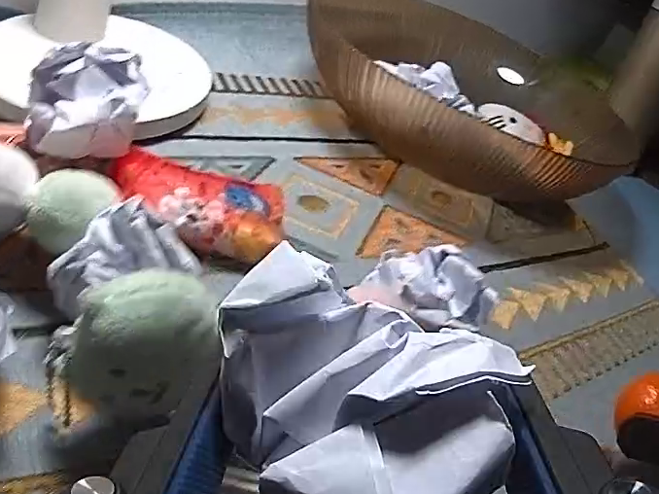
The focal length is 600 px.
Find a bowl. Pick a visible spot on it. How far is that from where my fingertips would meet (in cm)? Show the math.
Where the fingertips would meet: pixel (356, 379), depth ≈ 13.1 cm
Bowl: pixel (561, 107), depth ≈ 49.1 cm
Ahead = object depth - fingertip depth = 49.1 - 13.1 = 36.0 cm
Right of the fingertips ≈ 17.7 cm
Down from the fingertips ≈ -13.5 cm
Straight-line distance = sqrt(ahead^2 + right^2 + down^2) = sqrt(36.0^2 + 17.7^2 + (-13.5)^2) = 42.3 cm
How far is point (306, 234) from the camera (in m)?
0.303
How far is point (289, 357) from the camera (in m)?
0.098
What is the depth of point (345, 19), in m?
0.462
